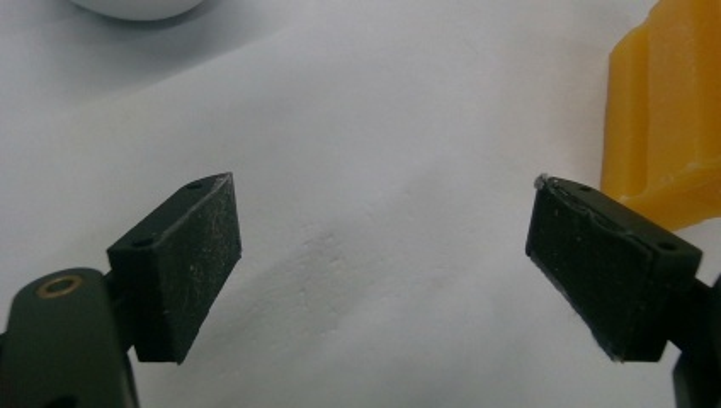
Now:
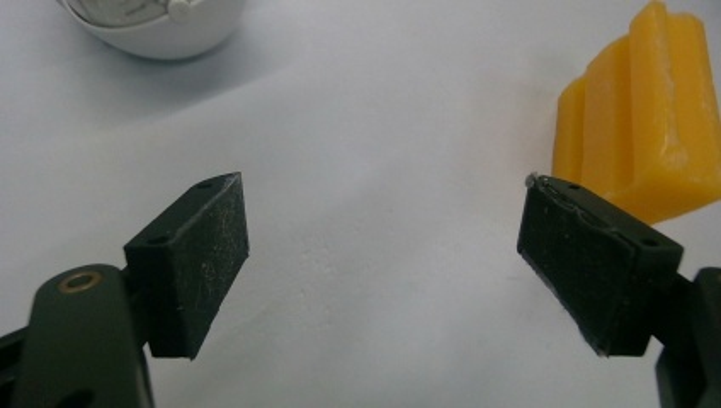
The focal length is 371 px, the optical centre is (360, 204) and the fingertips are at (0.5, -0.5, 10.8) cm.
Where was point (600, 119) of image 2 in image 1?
[673, 71]
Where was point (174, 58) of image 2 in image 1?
[153, 19]
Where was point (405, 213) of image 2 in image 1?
[426, 194]
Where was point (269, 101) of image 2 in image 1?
[265, 67]
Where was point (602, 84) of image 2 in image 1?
[675, 28]
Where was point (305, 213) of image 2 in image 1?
[307, 197]
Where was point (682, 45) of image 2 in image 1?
out of view
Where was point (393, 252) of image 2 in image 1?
[413, 241]
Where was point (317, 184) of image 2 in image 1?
[321, 162]
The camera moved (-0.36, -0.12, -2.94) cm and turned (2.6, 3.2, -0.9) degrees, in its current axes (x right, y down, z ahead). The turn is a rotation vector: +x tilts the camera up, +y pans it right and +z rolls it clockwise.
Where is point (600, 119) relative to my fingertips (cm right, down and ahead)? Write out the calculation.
Same point in image 1: (673, 71)
Lens distortion: small
Corrected for the turn = (673, 71) rotated by (-2.6, -3.2, 0.9) degrees = (637, 99)
Shift in x = 637 - 600 = 37 px
Pixels from centre = 637 - 360 = 277 px
Depth = (focal length · move right - pixels from centre · move ahead) / shift = (371 · (-0.36) - 277 · (-2.94)) / 37 = (-133.56 - (-814.38)) / 37 = 680.82 / 37 = 18.4 cm
Right of the camera = (x - centre x) · depth / focal length = (600 - 360) · 18.4 / 371 = 11.9 cm
Down from the camera = (y - centre y) · depth / focal length = (119 - 204) · 18.4 / 371 = -4.2 cm
From the fingertips = (right, down, depth) - fingertips = (11.9, -4.2, 18.4) - (0.5, -0.5, 10.8) = (11.4, -3.7, 7.6) cm
Between the fingers? no
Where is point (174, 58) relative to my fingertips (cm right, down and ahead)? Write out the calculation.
Same point in image 1: (153, 19)
Lens distortion: small
Corrected for the turn = (153, 19) rotated by (-2.6, -3.2, 0.9) degrees = (133, 31)
Shift in x = 133 - 174 = -41 px
Pixels from centre = 133 - 360 = -227 px
Depth = (focal length · move right - pixels from centre · move ahead) / shift = (371 · (-0.36) - (-227) · (-2.94)) / (-41) = (-133.56 - 667.38) / (-41) = -800.94 / (-41) = 19.5 cm
Right of the camera ≈ -9.9 cm
Down from the camera ≈ -7.8 cm
From the fingertips = (right, down, depth) - fingertips = (-9.9, -7.8, 19.5) - (0.5, -0.5, 10.8) = (-10.4, -7.3, 8.7) cm
Between the fingers? no
